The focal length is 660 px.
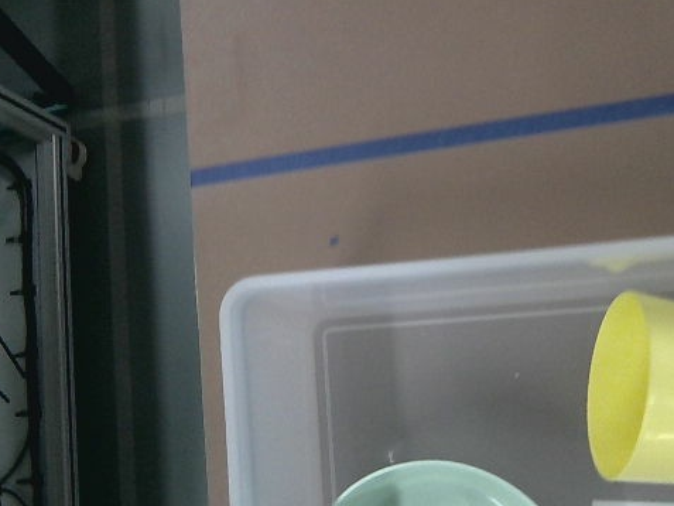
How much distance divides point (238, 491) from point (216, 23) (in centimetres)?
29.4

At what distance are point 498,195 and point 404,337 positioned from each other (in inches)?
3.70

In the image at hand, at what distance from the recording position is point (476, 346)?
1.169ft

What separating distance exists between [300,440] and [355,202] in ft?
0.46

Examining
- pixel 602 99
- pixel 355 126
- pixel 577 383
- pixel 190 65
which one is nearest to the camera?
pixel 577 383

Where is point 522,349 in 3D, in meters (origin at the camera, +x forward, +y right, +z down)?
(0.351, 0.098, 0.052)

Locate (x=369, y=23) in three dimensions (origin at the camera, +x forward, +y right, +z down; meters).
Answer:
(0.407, 0.020, -0.139)

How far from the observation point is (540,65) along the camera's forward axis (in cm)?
37.8

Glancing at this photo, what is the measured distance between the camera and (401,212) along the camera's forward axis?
38.1 centimetres

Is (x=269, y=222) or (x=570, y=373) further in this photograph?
(x=269, y=222)

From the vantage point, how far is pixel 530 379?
346 millimetres

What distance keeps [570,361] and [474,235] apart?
84mm

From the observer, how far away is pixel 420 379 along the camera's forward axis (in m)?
0.36

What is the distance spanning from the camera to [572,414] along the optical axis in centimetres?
33.7

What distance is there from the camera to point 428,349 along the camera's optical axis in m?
0.36

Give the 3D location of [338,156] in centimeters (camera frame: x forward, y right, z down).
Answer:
(39.7, 0.1, -5.8)

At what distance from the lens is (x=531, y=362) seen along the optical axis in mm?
348

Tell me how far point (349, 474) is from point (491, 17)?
10.73 inches

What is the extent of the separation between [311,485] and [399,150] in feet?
0.65

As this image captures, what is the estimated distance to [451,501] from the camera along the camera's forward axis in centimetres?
34.3

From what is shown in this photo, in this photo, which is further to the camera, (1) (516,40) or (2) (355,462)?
(1) (516,40)

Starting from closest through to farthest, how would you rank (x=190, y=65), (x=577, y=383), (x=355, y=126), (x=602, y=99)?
(x=577, y=383)
(x=602, y=99)
(x=355, y=126)
(x=190, y=65)

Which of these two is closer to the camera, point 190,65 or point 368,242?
point 368,242
